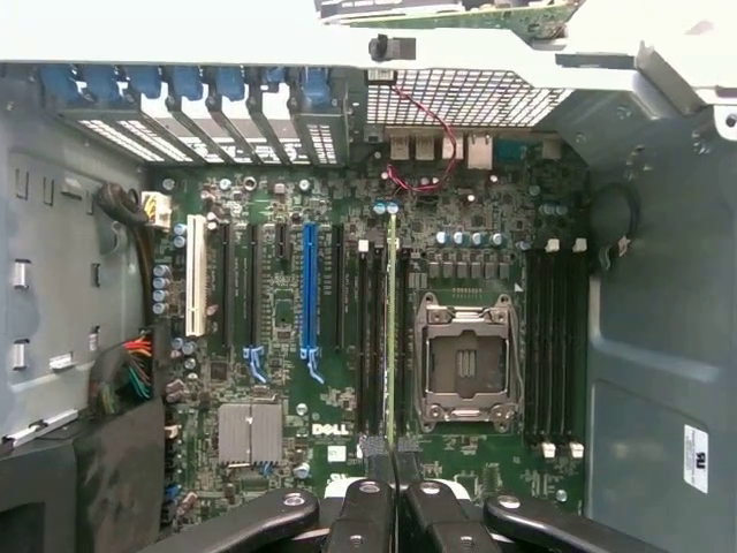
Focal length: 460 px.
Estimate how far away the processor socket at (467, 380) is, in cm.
33.9
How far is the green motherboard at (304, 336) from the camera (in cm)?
34.0
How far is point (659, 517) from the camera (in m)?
0.257
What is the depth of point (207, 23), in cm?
18.4
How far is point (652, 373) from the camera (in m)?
0.267
